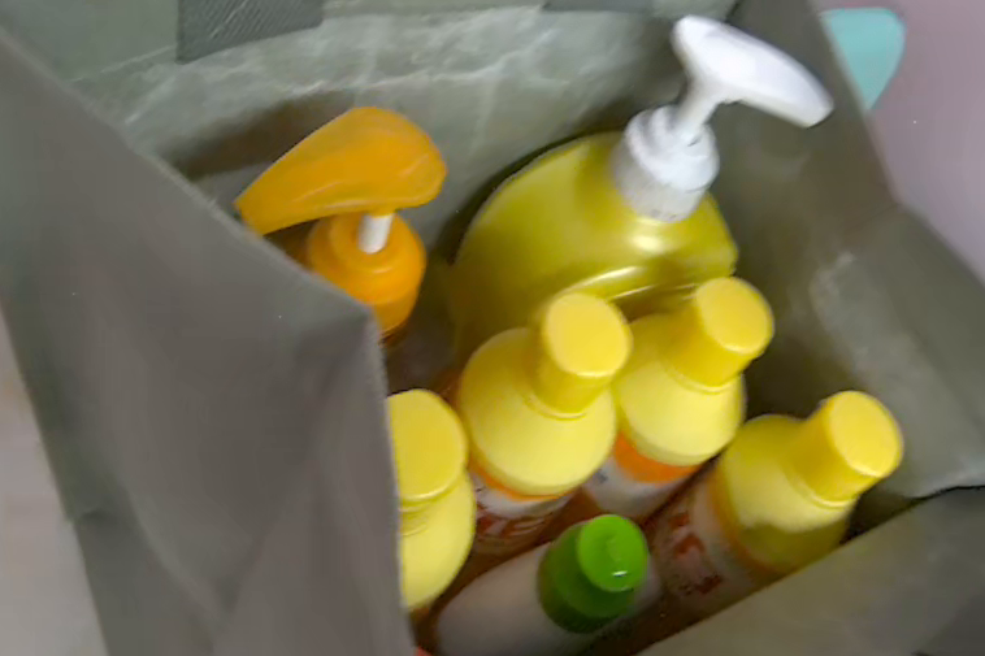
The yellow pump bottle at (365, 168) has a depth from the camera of 233 mm.
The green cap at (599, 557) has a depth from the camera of 274 mm.
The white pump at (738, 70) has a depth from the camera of 279 mm.
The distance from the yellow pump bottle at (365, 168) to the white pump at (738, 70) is 121 mm.
